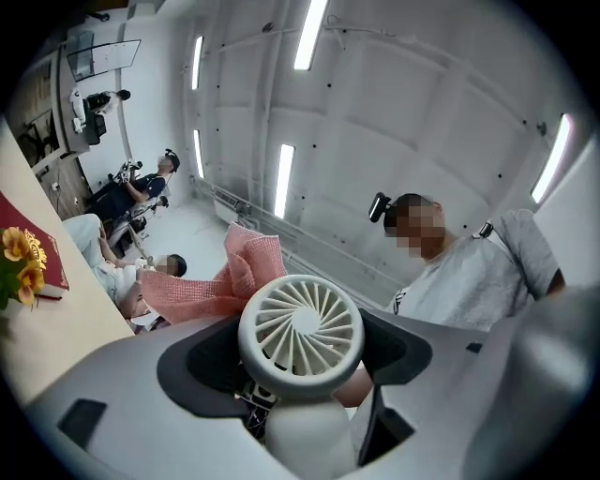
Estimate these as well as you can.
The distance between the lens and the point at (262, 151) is 2.63m.
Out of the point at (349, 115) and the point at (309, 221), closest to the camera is the point at (349, 115).
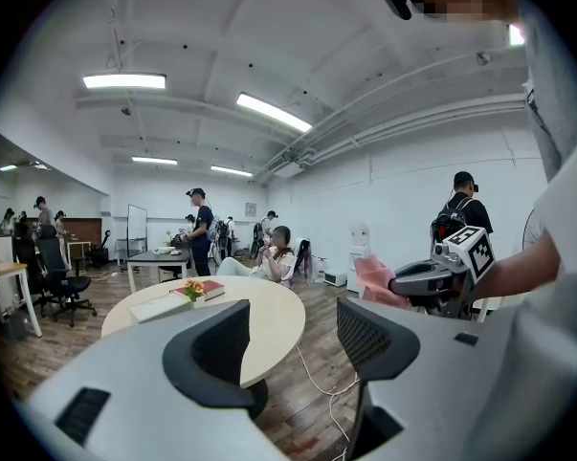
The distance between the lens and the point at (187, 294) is 0.56m.
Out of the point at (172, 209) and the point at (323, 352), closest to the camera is the point at (323, 352).
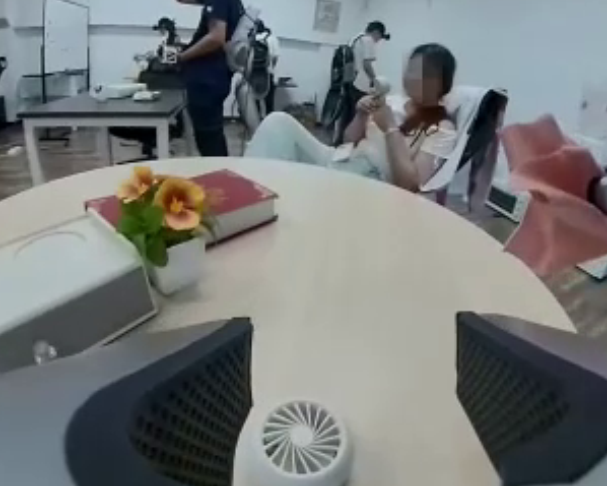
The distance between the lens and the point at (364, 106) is 1.14m.
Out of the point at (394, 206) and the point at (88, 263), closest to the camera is the point at (88, 263).
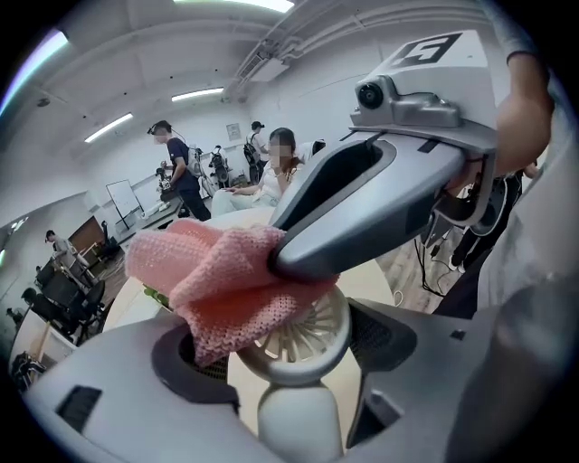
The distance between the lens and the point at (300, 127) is 2.76m.
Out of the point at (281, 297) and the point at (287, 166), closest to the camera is the point at (281, 297).
